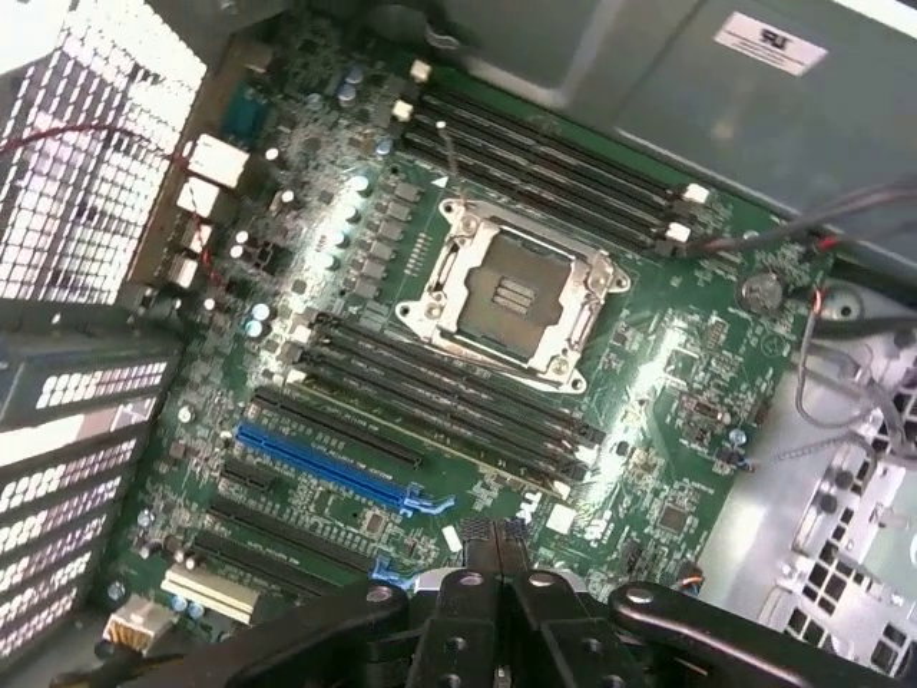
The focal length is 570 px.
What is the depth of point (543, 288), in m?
0.28
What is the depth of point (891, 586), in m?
0.21
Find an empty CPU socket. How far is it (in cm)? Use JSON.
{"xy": [502, 293], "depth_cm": 28.4}
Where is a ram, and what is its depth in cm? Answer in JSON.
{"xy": [431, 423], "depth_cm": 28.6}
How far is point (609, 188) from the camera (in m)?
0.28
